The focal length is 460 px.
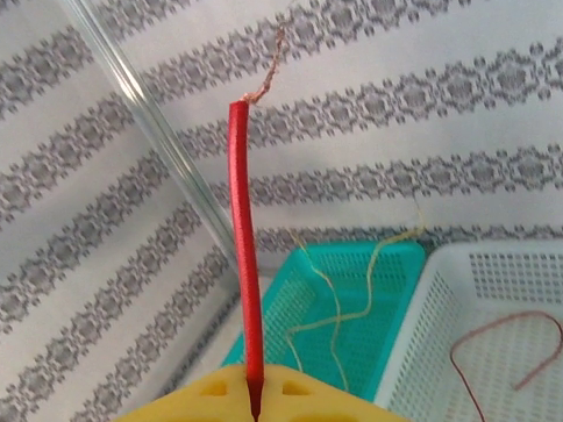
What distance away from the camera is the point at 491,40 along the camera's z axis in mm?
552

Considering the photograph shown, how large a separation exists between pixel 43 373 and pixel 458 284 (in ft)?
2.290

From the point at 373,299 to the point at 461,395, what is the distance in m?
0.237

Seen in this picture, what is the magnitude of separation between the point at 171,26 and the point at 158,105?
0.185 m

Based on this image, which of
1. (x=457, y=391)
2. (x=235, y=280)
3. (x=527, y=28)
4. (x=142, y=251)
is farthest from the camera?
(x=235, y=280)

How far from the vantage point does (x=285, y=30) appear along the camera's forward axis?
0.668 m

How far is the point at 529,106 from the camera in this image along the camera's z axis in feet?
1.902

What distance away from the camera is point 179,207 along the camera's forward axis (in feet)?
3.216

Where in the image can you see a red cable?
(244, 236)

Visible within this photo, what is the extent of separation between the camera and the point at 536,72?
551 mm

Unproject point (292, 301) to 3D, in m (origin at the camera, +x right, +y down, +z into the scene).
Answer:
(0.019, 0.168, 0.851)

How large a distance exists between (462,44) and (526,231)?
0.300 meters

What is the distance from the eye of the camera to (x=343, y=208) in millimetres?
849

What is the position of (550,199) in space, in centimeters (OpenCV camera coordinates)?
(36.5, -1.5, 64.6)

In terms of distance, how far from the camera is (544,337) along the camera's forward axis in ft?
2.114

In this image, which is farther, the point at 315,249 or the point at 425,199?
the point at 315,249

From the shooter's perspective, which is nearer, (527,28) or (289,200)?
(527,28)

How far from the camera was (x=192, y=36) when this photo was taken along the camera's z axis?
0.749 meters
